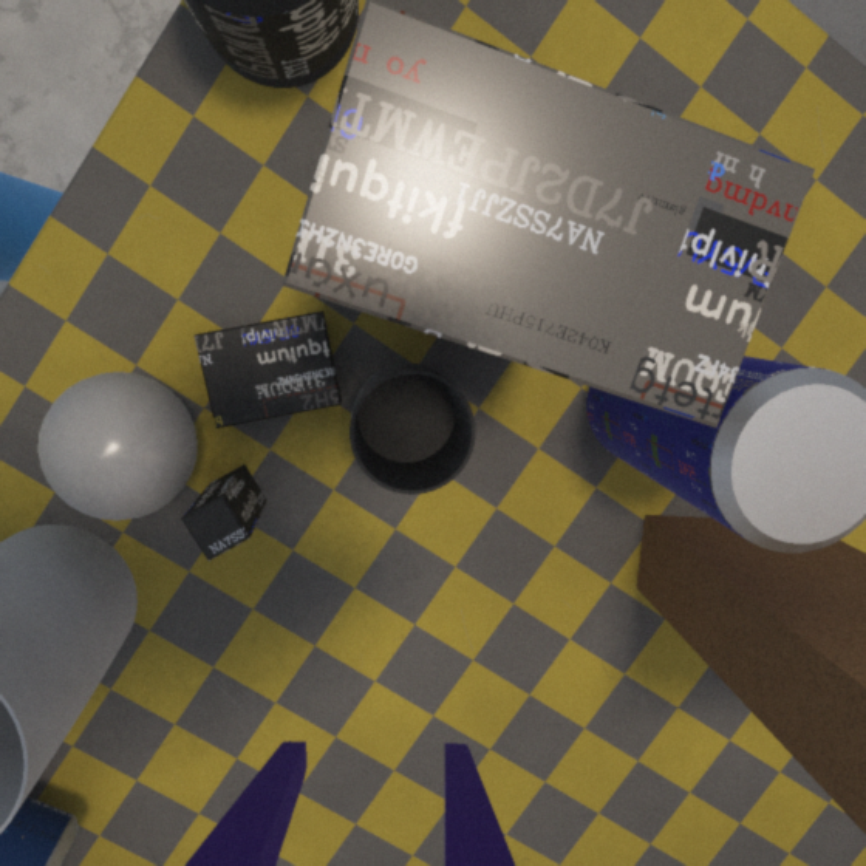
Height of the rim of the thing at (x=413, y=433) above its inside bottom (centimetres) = 5
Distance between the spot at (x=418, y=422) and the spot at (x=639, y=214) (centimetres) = 21
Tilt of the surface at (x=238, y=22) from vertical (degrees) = 0
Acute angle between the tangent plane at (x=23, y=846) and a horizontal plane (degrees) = 73
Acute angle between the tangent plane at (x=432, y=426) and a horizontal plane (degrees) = 0
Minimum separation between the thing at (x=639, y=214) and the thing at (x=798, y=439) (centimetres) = 3
